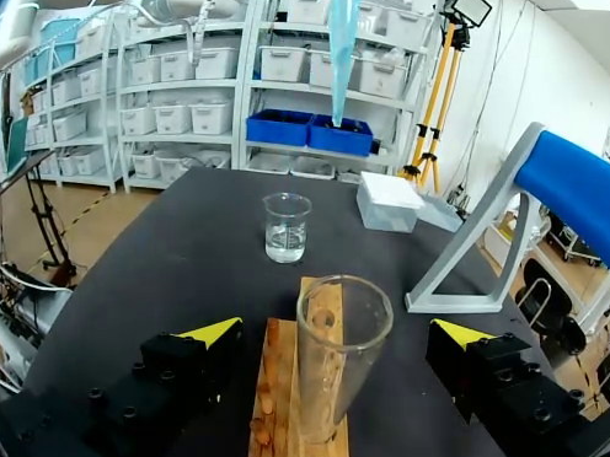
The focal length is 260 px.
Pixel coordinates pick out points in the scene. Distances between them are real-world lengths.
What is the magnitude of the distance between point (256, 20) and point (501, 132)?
2.40 m

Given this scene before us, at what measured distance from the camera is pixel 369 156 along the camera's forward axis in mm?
1672

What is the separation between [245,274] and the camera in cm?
34.5

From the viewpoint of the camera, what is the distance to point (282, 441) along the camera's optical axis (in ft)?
0.51

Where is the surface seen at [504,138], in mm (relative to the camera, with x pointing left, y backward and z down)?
(-1991, -1940, -948)

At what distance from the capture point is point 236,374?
0.22m

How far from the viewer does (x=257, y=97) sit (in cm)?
188.5

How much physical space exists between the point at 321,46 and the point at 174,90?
52.22 inches

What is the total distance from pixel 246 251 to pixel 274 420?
0.834ft

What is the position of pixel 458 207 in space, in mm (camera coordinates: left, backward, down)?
(-1549, -2311, -228)

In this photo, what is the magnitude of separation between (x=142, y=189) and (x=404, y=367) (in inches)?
100.21

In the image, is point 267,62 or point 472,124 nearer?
point 267,62

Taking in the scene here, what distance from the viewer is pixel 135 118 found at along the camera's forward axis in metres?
1.63

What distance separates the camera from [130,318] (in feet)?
0.82

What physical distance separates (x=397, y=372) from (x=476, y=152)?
2592mm

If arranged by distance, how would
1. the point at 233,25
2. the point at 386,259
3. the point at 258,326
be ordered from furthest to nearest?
the point at 233,25
the point at 386,259
the point at 258,326

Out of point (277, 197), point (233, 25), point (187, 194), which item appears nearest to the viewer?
point (277, 197)

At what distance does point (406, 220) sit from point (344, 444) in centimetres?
41.4

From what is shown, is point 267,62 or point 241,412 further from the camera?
point 267,62

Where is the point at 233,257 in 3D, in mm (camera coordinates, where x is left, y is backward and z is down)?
(107, -371, 42)

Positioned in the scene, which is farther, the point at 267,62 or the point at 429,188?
the point at 429,188

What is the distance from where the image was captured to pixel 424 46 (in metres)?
1.30

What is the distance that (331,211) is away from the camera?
513 millimetres
